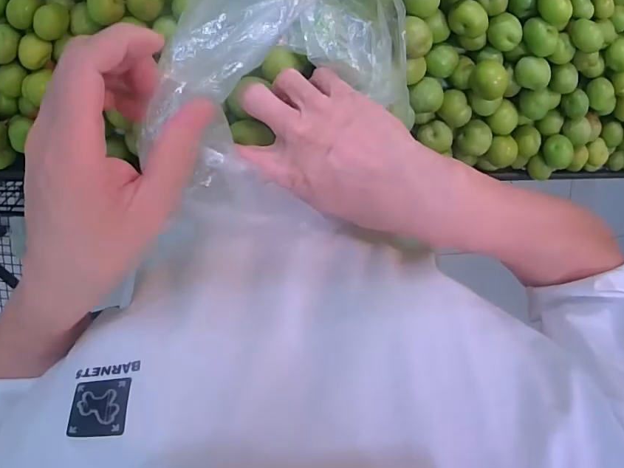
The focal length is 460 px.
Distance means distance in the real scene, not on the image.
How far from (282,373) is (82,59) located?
0.164 metres

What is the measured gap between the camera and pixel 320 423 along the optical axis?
0.187 m

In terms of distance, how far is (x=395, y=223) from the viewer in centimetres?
28.5

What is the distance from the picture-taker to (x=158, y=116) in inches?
7.62

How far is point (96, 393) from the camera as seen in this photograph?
206mm

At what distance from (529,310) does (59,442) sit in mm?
341

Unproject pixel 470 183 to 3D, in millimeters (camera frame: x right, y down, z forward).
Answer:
(101, -29, 275)

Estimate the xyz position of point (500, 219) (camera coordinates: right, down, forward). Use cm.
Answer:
(12.5, -0.6, 28.1)

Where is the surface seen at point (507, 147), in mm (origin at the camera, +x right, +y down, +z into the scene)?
(221, -88, 468)

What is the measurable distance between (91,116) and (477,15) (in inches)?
13.98

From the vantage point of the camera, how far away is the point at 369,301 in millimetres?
253

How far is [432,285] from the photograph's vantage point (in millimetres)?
269

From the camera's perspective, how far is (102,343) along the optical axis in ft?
0.768

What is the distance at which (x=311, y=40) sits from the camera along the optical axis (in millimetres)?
290

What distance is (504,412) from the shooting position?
195mm
